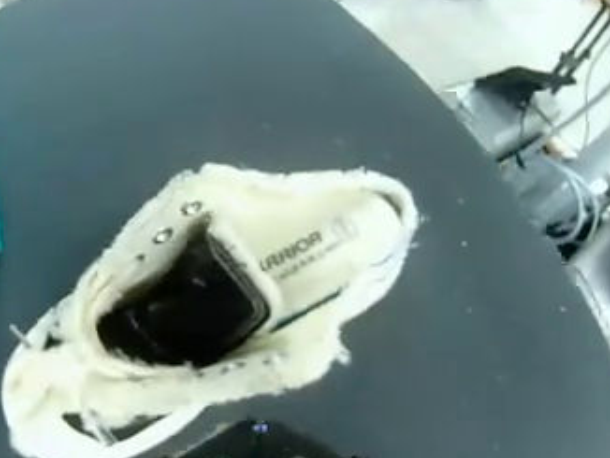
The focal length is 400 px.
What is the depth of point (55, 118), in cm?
28.8
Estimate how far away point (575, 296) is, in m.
0.252
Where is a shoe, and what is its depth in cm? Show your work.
Position in the image: (169, 298)
Edges: (159, 194), (245, 399)
Apparent span = sqrt((245 - 159)**2 + (399 - 194)**2) = 222 px
Physical span ~ 8.8 cm
Distance = focal length * physical span / apparent span = 400 * 8.8 / 222 = 15.9 cm
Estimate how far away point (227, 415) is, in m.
0.225
